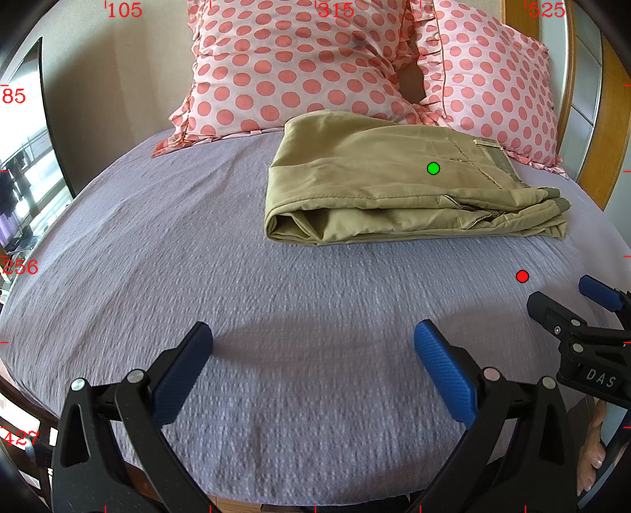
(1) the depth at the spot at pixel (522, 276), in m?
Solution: 0.133m
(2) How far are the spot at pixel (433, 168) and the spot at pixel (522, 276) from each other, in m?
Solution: 0.125m
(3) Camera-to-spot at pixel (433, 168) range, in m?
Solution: 0.194m
